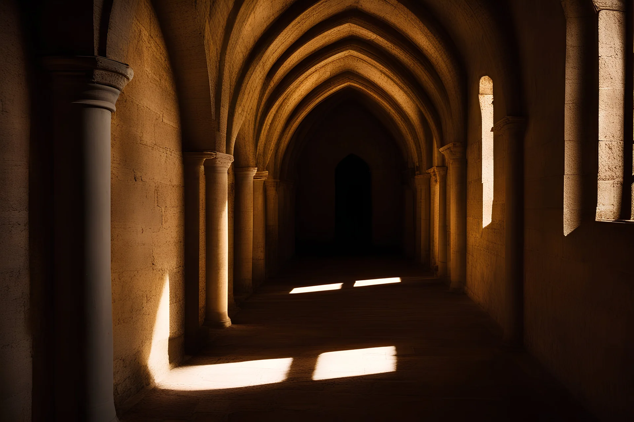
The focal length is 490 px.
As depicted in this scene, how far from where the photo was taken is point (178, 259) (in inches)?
216

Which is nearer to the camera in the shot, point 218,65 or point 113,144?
point 113,144

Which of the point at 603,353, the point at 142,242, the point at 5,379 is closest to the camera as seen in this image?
the point at 5,379

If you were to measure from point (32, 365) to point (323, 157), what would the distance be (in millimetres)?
16218

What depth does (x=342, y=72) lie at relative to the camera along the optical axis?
1297 centimetres

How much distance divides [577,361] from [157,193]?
4076 millimetres

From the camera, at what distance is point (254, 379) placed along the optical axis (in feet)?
15.3

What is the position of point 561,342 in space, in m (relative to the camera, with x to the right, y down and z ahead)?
(2.22, 1.20, 4.46)

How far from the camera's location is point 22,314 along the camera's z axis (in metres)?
2.93

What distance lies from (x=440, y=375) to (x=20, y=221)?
148 inches

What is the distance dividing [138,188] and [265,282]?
7.01 metres

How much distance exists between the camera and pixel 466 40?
786cm

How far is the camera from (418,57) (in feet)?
31.1

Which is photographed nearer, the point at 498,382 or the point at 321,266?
the point at 498,382

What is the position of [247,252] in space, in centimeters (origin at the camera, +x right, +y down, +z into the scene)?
(-134, 80, 951)

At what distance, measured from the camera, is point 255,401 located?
4.15m

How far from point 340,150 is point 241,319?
1222 cm

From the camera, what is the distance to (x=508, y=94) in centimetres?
570

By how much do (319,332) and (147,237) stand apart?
9.26ft

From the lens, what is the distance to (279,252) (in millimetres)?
13977

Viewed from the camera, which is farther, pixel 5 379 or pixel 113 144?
pixel 113 144

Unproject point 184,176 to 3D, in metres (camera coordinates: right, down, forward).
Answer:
(-1.54, -0.40, 5.69)

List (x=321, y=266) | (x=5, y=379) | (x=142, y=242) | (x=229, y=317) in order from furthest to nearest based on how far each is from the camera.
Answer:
(x=321, y=266) → (x=229, y=317) → (x=142, y=242) → (x=5, y=379)
